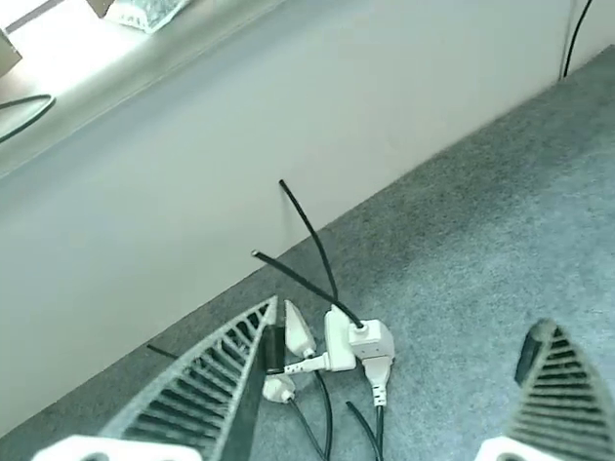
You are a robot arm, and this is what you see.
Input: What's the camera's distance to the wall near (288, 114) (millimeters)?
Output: Depth: 382 millimeters.
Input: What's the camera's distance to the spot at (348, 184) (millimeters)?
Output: Depth: 467 millimeters.
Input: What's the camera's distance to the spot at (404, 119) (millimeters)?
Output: Depth: 438 millimeters.
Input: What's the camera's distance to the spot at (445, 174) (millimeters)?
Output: Depth: 483 millimeters.
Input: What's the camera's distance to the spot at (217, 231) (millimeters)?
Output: Depth: 434 millimeters.
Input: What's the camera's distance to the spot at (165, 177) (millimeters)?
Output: Depth: 374 millimeters.
